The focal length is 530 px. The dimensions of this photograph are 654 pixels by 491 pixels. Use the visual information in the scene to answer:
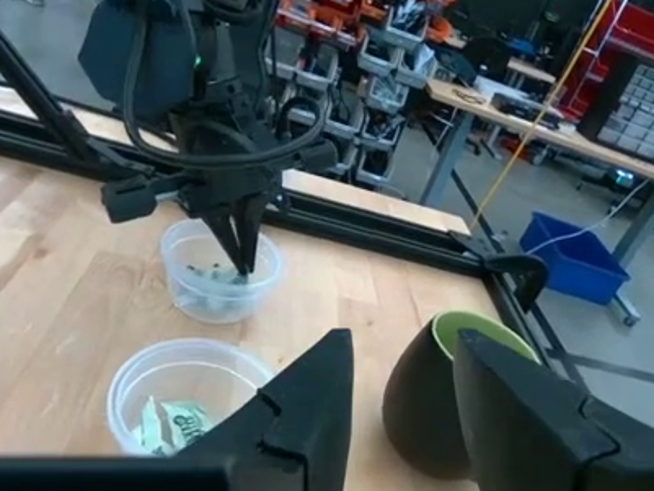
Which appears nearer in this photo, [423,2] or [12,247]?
[12,247]

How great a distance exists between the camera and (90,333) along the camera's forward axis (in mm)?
407

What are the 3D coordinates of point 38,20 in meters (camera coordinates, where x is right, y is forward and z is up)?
(-1.924, 3.623, 1.501)

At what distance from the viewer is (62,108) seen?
571 mm

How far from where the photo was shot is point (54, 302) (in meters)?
0.42

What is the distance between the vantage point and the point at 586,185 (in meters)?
4.53

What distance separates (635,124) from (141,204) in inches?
99.56

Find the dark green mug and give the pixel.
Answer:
[446, 393]

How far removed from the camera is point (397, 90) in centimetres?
214.3

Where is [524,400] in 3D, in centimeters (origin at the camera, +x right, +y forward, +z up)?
(2.7, 7.1, -2.1)

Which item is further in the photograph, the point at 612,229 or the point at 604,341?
the point at 612,229

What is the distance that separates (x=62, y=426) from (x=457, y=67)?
2.43 m

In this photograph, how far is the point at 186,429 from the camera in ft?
1.16

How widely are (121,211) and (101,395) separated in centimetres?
12.7

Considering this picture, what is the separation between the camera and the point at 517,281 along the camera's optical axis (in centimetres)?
69.3

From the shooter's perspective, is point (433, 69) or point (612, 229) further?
point (612, 229)

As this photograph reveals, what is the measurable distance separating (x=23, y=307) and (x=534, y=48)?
436.4cm

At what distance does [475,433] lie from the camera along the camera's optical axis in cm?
8.9
